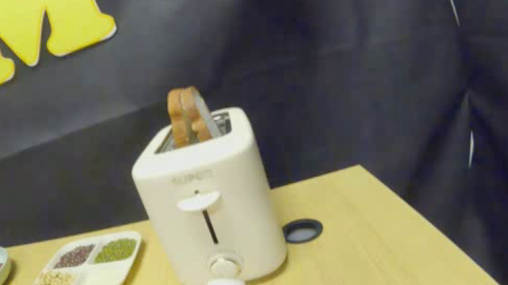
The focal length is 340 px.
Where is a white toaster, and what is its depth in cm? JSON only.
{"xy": [200, 180], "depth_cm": 29.2}
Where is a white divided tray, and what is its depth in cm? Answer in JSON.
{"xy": [97, 278], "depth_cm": 41.9}
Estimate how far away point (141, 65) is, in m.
0.569
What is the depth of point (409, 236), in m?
0.353
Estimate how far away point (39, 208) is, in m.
0.633
